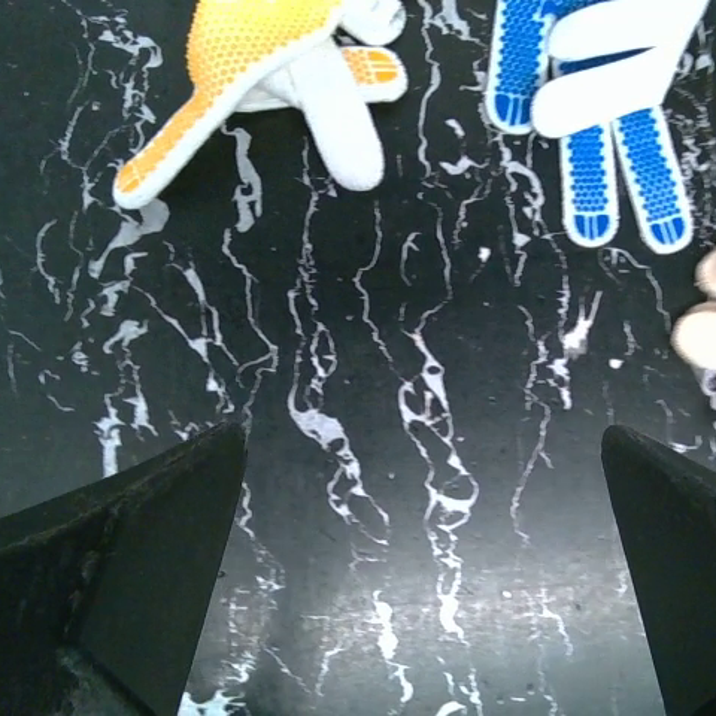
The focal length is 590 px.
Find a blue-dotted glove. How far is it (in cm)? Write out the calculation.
Location: (610, 52)
Edge pixels: (490, 114), (667, 125)
Apparent size = sqrt((667 - 490)^2 + (125 - 114)^2) = 177 px
Physical size: about 9.6 cm
Distance from the camera = focal length * physical size / apparent size = 590 * 9.6 / 177 = 32.0 cm
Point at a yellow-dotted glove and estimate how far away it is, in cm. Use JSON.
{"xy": [260, 55], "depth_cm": 25.6}
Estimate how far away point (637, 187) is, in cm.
31.1
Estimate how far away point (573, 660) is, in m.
0.30
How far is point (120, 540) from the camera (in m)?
0.09
